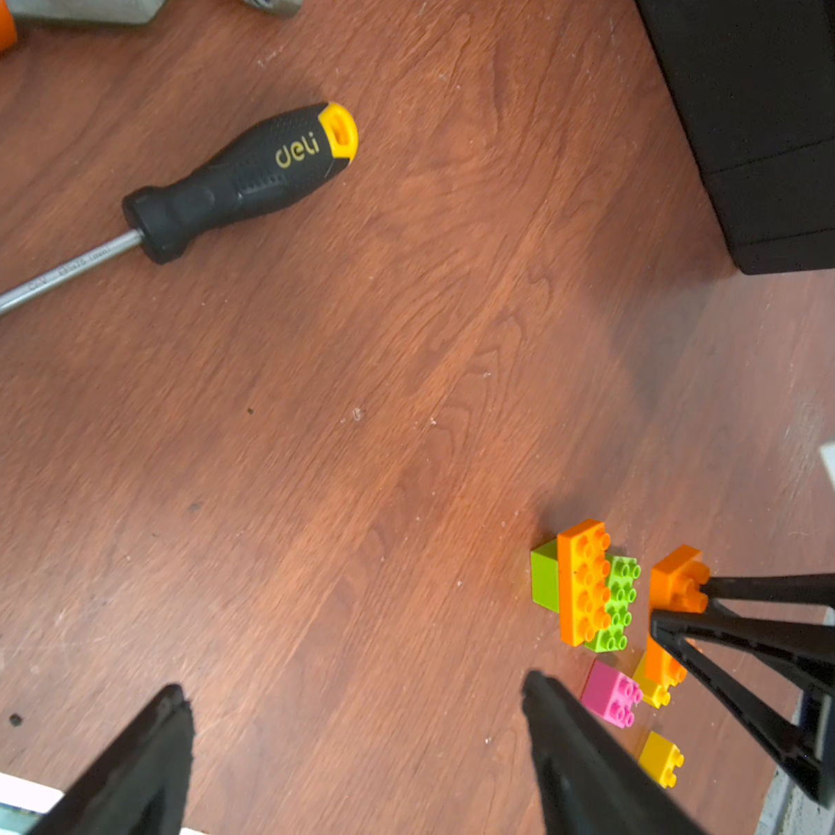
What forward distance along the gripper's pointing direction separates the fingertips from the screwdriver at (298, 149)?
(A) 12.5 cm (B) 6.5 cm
(A)
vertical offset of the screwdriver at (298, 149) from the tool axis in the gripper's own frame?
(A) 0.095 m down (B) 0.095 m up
(B)
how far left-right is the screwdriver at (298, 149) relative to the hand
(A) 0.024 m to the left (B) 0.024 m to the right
(A)
